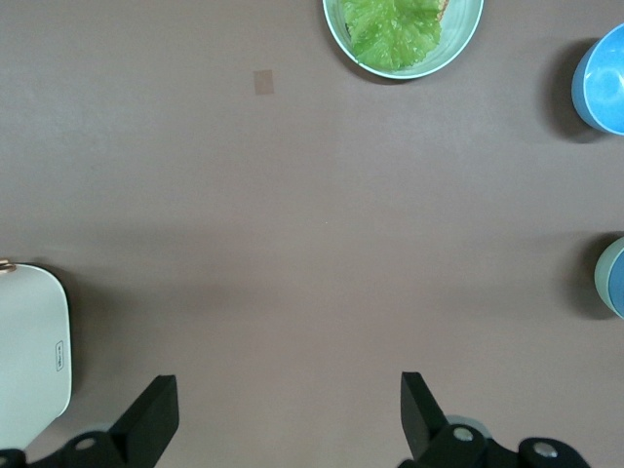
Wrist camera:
[request] Give the lateral move that would center the gripper on the white appliance at 35,346. In cm, please. Number only. Count right as positive.
[reply] -33.1
[request] Advance the TCP 12 cm along its approach direction: would it remain short of the white appliance at 35,346? (yes/no)
[reply] Yes
